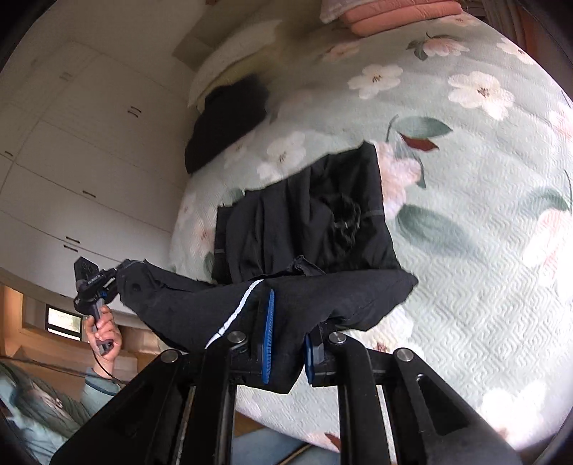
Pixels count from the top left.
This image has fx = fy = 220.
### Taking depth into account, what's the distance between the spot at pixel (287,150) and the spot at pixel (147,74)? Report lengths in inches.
80.1

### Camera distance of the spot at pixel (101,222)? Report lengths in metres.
1.221

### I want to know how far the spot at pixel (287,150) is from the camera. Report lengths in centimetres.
66.9

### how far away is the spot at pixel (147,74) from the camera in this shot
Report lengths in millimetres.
1410

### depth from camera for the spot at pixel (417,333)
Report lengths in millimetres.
293

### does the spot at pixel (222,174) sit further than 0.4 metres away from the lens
Yep

